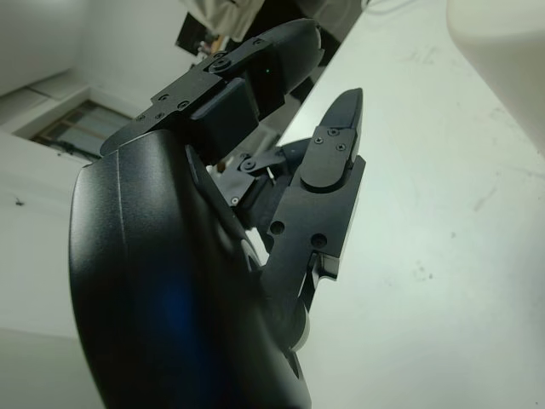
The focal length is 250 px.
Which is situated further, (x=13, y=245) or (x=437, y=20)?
(x=13, y=245)

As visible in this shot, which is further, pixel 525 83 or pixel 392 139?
pixel 392 139

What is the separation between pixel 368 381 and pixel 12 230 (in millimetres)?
2242

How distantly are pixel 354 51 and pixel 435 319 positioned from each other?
1.353 ft

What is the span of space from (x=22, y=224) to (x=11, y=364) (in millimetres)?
1076

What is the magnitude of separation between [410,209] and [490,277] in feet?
0.282

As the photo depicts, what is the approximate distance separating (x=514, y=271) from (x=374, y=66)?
1.042ft

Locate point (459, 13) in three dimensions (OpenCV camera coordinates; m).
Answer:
(0.071, -0.067, 0.090)

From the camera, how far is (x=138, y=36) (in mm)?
2942

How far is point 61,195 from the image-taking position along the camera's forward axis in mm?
2075

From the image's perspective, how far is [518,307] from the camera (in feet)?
0.561

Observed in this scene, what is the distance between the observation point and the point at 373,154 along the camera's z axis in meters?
0.319

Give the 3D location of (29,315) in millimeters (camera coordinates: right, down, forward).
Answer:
(-1191, 593, 1242)

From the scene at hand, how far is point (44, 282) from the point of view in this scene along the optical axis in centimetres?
143.2

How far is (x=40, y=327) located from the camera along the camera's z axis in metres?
1.218

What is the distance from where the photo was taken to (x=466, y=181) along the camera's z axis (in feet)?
0.735

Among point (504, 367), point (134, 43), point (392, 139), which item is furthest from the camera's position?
point (134, 43)

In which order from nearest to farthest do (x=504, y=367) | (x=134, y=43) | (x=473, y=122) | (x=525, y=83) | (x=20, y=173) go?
(x=525, y=83) → (x=504, y=367) → (x=473, y=122) → (x=20, y=173) → (x=134, y=43)

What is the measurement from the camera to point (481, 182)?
214 millimetres

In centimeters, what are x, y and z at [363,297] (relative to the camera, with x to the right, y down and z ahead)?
(10.1, 10.4, 26.4)

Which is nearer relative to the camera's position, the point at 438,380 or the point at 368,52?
the point at 438,380

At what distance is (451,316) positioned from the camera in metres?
0.199

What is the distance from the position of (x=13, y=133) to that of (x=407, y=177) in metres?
3.310
